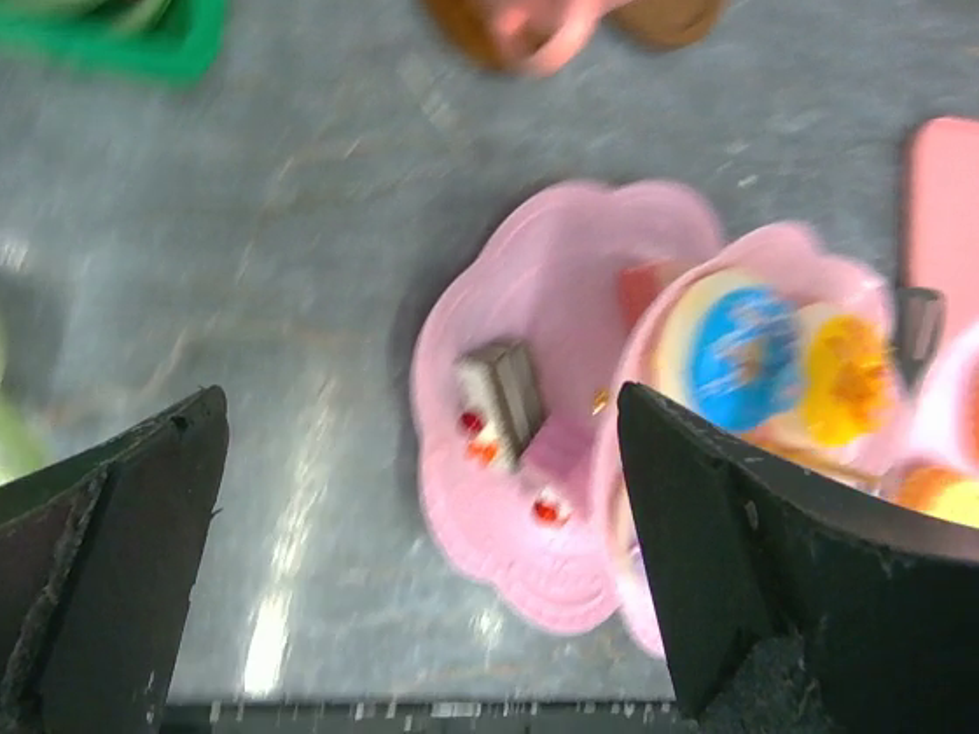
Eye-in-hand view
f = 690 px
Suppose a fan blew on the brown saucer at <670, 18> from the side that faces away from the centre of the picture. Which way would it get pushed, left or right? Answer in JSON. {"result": "left"}
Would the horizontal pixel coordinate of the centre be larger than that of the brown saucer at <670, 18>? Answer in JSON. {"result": "no"}
